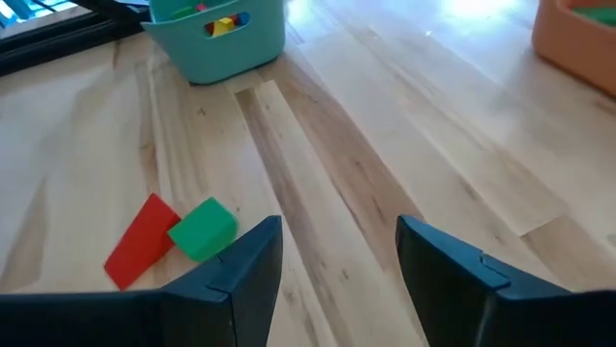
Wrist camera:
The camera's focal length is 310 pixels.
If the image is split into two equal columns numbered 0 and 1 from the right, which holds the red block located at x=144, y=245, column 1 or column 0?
column 1
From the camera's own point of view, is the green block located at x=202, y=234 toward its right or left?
left
